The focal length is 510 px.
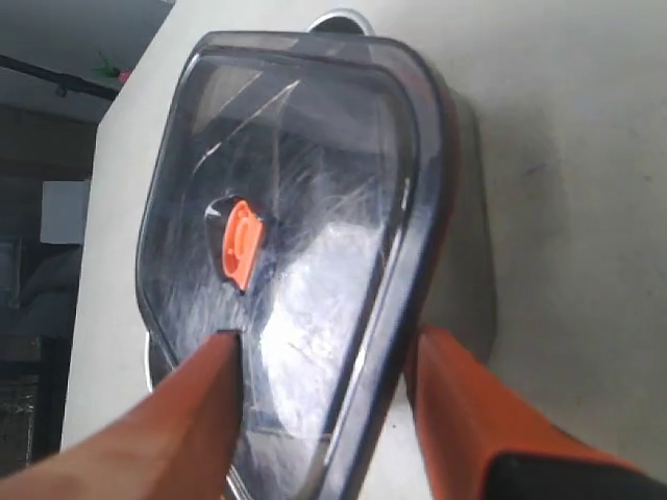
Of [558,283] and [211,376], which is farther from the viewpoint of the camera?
[558,283]

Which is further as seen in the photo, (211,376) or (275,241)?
(275,241)

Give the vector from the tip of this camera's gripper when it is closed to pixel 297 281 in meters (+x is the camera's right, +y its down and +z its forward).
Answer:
(-0.010, -0.016, 0.034)

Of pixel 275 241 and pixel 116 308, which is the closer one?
pixel 275 241

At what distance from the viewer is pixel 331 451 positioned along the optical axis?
0.129 meters

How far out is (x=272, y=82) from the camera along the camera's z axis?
187mm

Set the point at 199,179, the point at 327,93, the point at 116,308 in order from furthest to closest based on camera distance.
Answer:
1. the point at 116,308
2. the point at 199,179
3. the point at 327,93

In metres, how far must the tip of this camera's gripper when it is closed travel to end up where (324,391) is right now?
0.018

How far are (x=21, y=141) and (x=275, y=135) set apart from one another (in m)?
1.852

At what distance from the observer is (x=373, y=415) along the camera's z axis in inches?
4.71

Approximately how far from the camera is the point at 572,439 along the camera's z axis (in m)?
0.074

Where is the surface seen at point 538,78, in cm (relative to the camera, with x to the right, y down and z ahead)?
(7.6, -5.5, 19.0)

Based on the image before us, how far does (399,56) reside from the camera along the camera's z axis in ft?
0.437

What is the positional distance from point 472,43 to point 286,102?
3.67 inches

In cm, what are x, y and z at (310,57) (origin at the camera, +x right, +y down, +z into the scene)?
(-0.7, -5.5, 16.7)

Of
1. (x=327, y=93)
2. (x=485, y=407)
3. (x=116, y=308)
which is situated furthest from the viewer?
(x=116, y=308)

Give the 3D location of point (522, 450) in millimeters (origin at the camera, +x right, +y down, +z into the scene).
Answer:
(26, 30, 71)

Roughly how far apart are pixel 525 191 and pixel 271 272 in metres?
0.096

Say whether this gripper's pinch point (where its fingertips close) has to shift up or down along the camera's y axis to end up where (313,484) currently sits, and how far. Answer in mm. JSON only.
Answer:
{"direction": "down", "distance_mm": 34}

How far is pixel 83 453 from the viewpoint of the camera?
6.9 cm

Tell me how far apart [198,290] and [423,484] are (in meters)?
0.119

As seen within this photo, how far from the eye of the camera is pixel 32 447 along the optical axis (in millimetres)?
1573

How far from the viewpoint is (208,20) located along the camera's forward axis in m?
0.519

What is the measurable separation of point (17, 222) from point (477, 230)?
1923mm

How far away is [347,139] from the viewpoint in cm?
14.6

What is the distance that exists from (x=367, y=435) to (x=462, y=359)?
35 millimetres

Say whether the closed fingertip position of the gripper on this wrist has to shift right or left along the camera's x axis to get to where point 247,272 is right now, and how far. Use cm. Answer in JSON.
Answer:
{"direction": "left", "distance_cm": 2.9}
